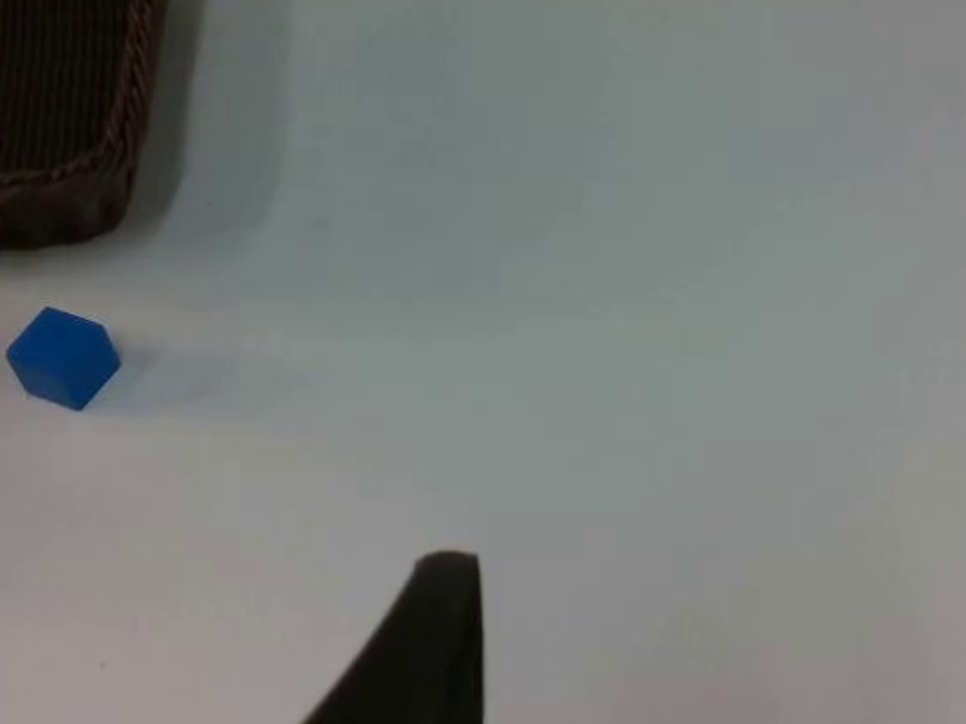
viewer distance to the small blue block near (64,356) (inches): 18
